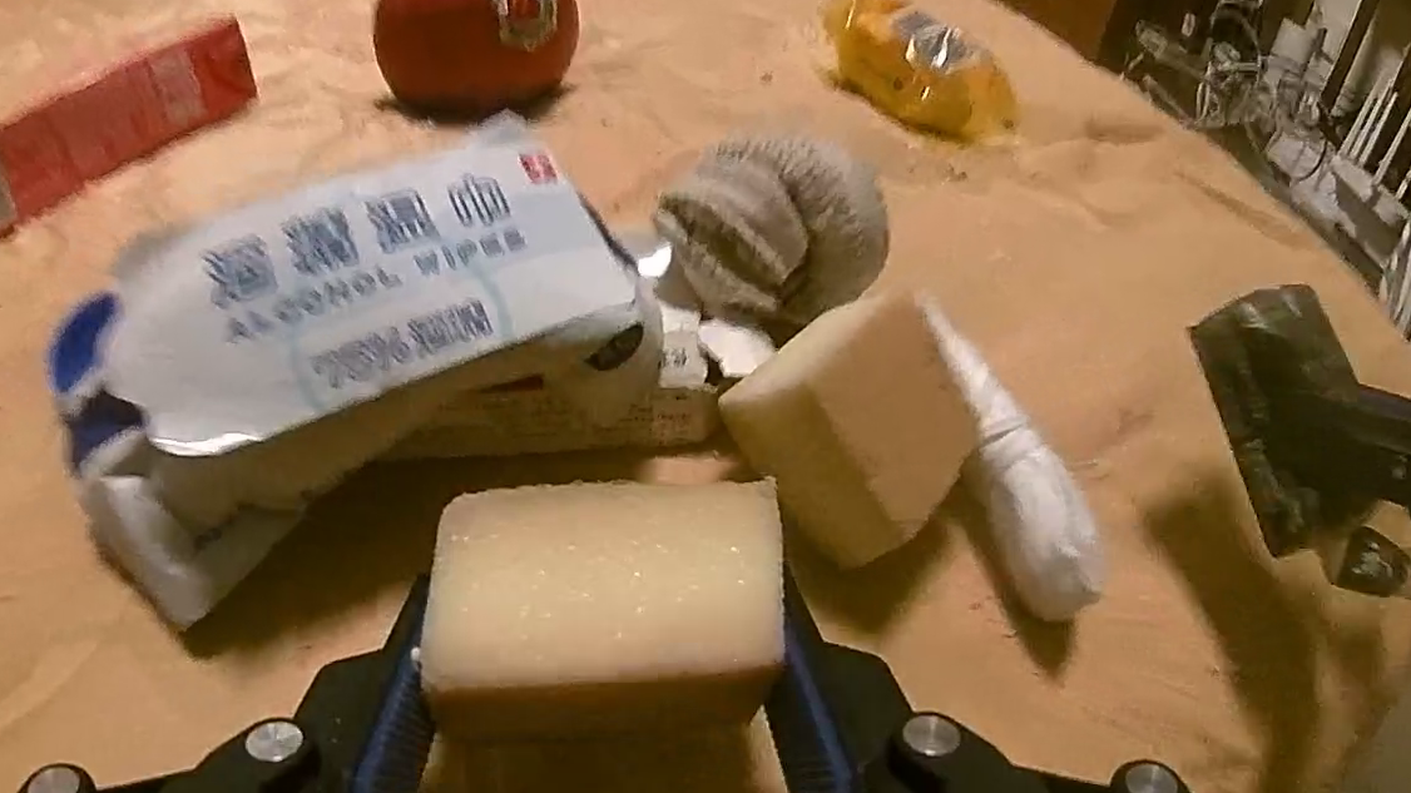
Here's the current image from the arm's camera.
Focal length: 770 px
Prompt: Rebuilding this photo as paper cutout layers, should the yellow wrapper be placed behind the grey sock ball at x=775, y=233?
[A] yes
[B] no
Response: [A] yes

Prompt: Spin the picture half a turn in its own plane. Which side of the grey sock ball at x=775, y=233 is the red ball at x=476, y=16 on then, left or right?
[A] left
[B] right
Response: [B] right

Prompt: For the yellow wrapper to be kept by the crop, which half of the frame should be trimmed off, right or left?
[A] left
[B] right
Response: [A] left

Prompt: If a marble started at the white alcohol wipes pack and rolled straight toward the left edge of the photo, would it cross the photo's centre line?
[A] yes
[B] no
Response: [B] no

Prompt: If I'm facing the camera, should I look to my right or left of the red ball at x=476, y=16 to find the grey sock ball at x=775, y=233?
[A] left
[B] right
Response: [A] left

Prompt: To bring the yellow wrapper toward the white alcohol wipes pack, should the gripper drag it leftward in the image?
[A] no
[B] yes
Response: [B] yes

